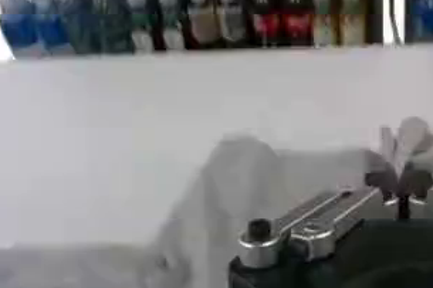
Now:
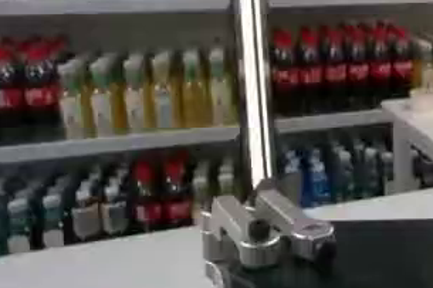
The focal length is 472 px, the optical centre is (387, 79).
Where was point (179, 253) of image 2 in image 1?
[299, 92]
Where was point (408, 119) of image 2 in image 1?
out of view
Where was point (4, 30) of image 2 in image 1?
out of view
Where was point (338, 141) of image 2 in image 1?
out of view
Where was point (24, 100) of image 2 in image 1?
out of view
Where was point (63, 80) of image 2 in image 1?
out of view
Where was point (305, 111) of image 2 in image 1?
out of view
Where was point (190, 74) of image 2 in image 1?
out of view
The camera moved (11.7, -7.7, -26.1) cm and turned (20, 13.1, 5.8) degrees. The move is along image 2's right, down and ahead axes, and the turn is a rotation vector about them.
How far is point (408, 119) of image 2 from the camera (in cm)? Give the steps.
In image 1: out of view, so can't triangulate
Estimated depth ≈ 108.5 cm
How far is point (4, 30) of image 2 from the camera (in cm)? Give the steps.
In image 1: out of view, so can't triangulate
Estimated depth ≈ 139.3 cm
